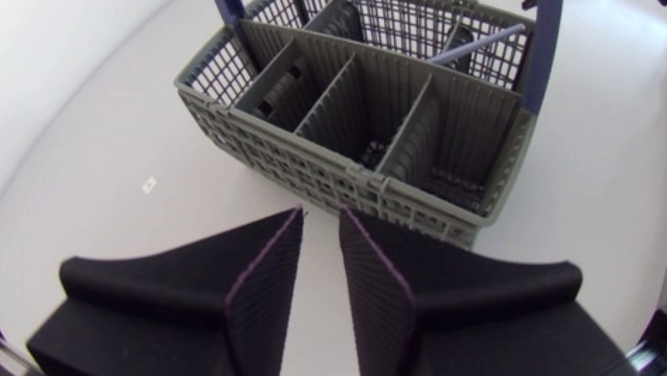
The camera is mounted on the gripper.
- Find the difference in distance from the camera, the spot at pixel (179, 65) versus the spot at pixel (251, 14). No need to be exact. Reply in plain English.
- About 18 cm.
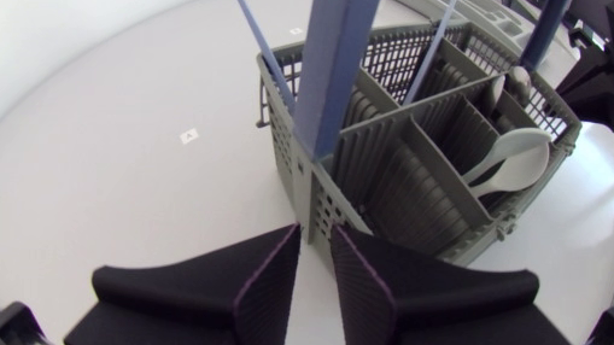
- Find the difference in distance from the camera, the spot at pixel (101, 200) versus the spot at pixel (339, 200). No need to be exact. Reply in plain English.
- About 10 cm.
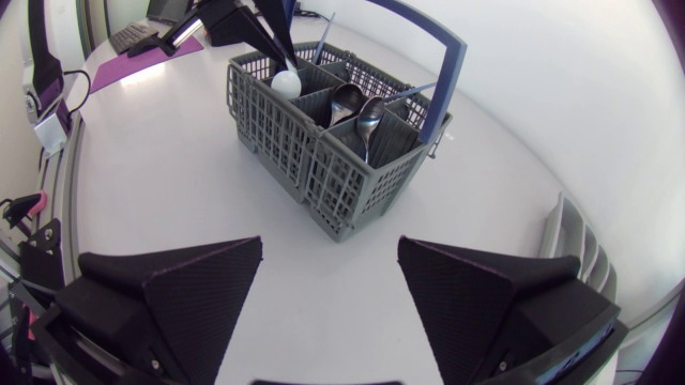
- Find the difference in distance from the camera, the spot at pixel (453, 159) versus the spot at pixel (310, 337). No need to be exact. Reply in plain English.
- About 20 cm.
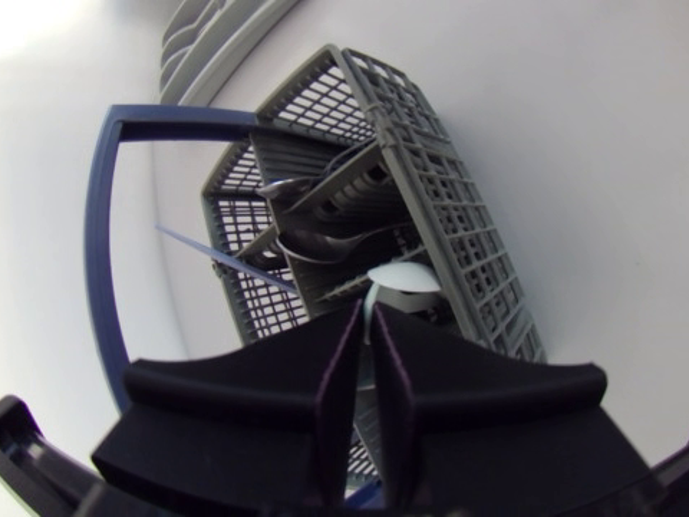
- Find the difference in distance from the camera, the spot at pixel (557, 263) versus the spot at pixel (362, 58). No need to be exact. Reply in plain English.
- About 4 cm.
